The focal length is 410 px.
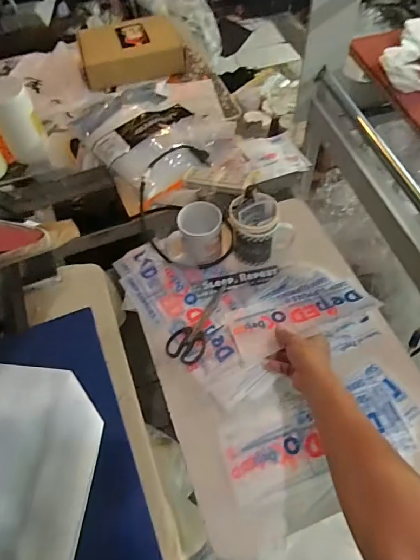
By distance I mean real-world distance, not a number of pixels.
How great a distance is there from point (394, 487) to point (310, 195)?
115.1 cm

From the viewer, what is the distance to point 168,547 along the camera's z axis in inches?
21.69

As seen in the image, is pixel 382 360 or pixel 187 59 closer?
pixel 382 360

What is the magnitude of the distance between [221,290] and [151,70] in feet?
2.172

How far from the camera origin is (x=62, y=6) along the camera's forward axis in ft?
6.236

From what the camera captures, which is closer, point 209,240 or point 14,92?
point 209,240

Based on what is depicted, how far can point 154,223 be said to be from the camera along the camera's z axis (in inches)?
33.16

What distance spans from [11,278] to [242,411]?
450 millimetres

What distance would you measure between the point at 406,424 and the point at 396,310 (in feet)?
1.630

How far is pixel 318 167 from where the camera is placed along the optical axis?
1.391 meters

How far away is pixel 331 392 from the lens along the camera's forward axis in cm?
48.0

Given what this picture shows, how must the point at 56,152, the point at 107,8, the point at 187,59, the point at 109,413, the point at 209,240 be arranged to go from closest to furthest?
the point at 109,413, the point at 209,240, the point at 56,152, the point at 187,59, the point at 107,8

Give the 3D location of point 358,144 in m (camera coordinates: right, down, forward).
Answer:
(0.356, -0.325, 0.977)

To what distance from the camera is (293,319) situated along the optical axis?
68.2 cm

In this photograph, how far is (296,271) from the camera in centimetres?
76.8

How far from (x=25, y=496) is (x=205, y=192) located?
604mm

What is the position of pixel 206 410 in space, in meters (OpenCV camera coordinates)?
(-0.005, 0.203, 0.636)

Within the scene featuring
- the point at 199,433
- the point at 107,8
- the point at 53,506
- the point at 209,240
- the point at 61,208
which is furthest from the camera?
the point at 107,8

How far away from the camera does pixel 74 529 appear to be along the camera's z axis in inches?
18.11

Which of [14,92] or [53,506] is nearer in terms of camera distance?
[53,506]

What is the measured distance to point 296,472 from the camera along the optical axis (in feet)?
1.934

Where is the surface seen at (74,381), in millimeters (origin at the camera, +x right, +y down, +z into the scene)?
(-179, 133, 539)

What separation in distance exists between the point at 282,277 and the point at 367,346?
0.190 metres
